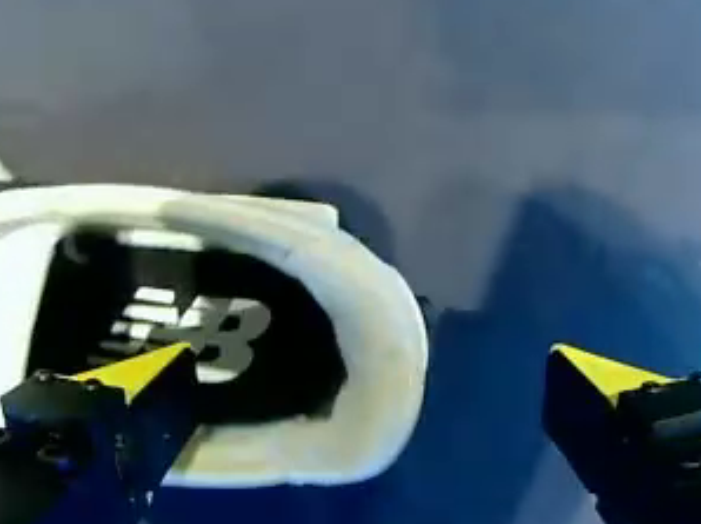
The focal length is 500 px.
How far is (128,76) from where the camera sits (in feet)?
0.595

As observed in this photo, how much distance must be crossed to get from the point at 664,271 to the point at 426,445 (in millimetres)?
158

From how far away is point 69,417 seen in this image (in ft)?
0.241

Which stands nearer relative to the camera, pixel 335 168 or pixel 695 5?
pixel 335 168

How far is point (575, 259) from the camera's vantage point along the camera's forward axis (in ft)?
0.727

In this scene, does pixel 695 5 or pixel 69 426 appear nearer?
pixel 69 426

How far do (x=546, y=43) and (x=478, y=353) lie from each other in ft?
0.511

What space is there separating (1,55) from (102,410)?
0.185 meters

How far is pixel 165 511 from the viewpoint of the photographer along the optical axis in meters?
0.188

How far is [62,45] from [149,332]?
0.431 ft

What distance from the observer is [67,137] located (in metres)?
0.177

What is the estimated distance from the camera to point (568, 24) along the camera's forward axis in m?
0.220

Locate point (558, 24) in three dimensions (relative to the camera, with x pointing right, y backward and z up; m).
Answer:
(0.109, -0.219, 0.120)

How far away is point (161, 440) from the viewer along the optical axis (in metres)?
0.103

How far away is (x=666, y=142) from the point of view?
0.234 metres

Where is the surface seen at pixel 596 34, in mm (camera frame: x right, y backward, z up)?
(134, -224, 120)

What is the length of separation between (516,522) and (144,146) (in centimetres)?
24.7

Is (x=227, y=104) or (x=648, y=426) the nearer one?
(x=648, y=426)

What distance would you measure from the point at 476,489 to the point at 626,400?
164mm

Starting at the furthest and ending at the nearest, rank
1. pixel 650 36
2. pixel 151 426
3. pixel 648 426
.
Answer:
pixel 650 36
pixel 151 426
pixel 648 426

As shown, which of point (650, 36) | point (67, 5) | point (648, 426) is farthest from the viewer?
point (650, 36)

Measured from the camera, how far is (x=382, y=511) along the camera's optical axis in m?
0.206

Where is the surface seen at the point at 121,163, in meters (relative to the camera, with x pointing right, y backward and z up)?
(-0.093, -0.182, 0.037)
